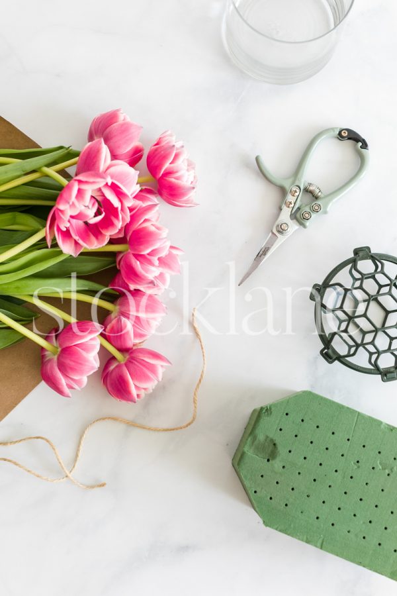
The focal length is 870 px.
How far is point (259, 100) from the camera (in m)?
0.852
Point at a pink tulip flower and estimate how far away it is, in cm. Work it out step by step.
Position in the image: (88, 212)
Opposite edges: (48, 246), (120, 184)
Apparent span = √((120 − 48)² + (246 − 184)²) = 95 px
Real span ≈ 7.4 cm
Depth = focal length × real span / apparent span = 870 × 7.4 / 95 = 67.8 cm
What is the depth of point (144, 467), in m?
0.829
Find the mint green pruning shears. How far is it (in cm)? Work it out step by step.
Position in the image: (302, 185)
Opposite edges: (239, 285), (354, 132)
Apparent span = √((354 − 239)² + (285 − 132)²) = 191 px
Real span ≈ 18.1 cm
Depth = focal length × real span / apparent span = 870 × 18.1 / 191 = 82.4 cm
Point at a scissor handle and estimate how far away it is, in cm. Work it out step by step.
Position in the image: (302, 167)
Opposite edges: (284, 199), (363, 138)
Apparent span = √((363 − 284)² + (199 − 138)²) = 100 px
Real span ≈ 9.6 cm
Depth = focal length × real span / apparent span = 870 × 9.6 / 100 = 83.5 cm
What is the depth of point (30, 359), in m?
0.822
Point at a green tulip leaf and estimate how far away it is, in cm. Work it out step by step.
Position in the image: (79, 266)
Opposite edges: (41, 272), (114, 260)
Apparent span = √((114 − 41)² + (272 − 260)²) = 74 px
Real span ≈ 6.6 cm
Depth = focal length × real span / apparent span = 870 × 6.6 / 74 = 77.6 cm
